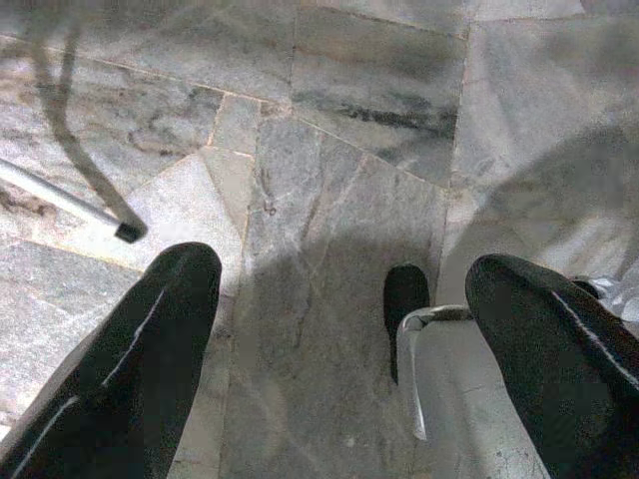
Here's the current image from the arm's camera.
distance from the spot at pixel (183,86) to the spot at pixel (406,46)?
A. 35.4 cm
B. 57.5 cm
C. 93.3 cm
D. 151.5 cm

A

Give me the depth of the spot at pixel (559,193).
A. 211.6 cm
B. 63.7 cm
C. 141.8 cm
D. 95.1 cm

B

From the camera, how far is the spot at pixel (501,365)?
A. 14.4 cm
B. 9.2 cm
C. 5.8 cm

B

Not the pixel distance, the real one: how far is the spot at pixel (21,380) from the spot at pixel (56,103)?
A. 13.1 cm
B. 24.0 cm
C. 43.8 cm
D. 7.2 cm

C

